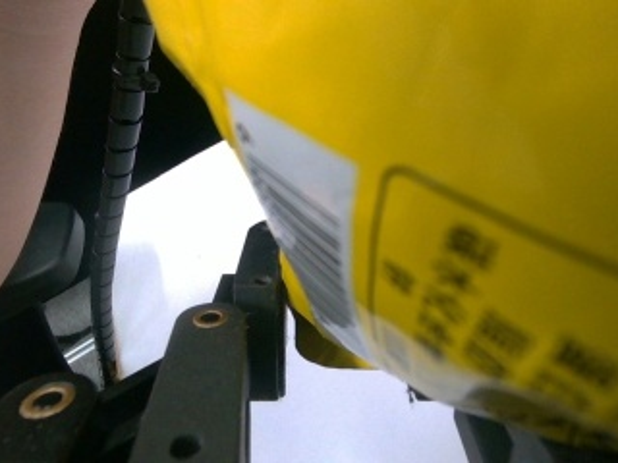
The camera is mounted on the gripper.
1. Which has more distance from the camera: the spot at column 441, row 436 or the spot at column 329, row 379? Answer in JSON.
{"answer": "spot at column 329, row 379"}
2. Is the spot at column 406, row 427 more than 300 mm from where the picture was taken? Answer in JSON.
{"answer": false}
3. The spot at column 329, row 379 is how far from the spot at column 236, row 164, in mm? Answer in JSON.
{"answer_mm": 216}
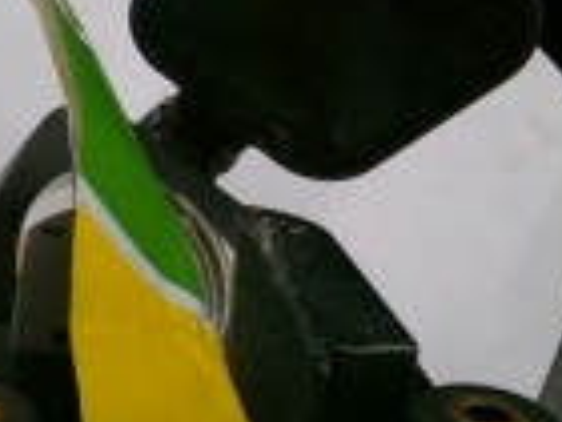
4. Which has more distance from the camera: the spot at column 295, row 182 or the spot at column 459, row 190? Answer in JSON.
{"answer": "spot at column 459, row 190"}
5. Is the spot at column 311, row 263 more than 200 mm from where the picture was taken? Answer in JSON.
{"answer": false}
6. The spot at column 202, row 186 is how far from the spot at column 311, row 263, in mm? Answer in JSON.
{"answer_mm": 133}
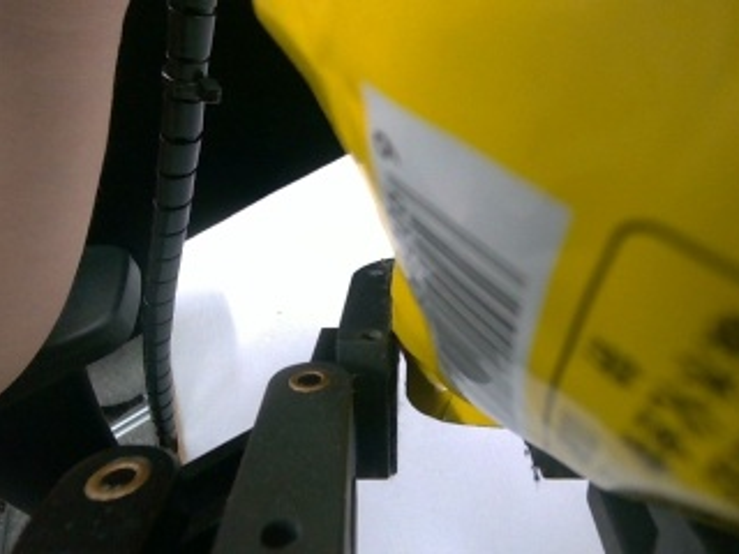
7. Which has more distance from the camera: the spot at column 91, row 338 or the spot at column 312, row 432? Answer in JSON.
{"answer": "spot at column 91, row 338"}
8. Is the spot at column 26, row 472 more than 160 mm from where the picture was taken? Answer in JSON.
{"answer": true}
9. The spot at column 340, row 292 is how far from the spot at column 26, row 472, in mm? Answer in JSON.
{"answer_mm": 201}
